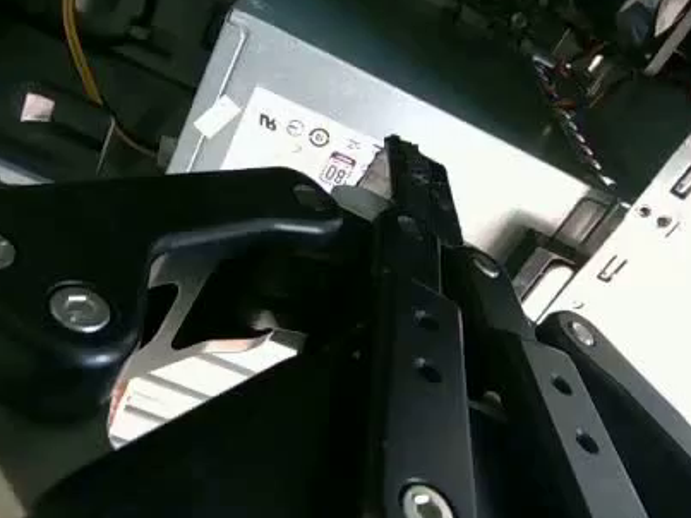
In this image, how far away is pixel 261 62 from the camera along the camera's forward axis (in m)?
0.207

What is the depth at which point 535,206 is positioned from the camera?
0.229 meters

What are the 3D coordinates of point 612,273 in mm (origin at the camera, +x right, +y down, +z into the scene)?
(90, 5, 227)

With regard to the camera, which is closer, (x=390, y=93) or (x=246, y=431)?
(x=246, y=431)

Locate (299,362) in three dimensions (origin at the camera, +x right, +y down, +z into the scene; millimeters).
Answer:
(-6, 13, 90)

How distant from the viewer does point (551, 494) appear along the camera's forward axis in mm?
79

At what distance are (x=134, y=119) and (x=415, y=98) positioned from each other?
16.6cm

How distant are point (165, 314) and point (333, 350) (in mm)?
25

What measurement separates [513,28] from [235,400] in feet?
0.995

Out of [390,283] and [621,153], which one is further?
[621,153]

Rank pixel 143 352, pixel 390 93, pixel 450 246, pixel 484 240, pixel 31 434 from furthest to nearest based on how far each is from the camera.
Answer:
pixel 484 240
pixel 390 93
pixel 450 246
pixel 143 352
pixel 31 434

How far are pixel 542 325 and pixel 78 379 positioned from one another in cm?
8.2

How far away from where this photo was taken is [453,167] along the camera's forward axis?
0.223 meters

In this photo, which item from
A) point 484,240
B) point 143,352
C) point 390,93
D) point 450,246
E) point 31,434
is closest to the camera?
point 31,434

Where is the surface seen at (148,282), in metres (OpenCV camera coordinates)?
(-0.025, 0.003, 0.087)

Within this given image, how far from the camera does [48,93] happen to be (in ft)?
0.728

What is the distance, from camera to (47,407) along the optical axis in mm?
75

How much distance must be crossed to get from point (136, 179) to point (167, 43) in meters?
0.286

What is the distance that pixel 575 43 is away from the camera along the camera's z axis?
319 mm

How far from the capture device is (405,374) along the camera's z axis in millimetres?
83

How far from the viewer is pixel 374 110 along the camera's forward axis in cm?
21.4

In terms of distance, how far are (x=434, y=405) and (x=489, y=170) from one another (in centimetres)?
15.4

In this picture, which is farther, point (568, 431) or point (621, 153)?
point (621, 153)
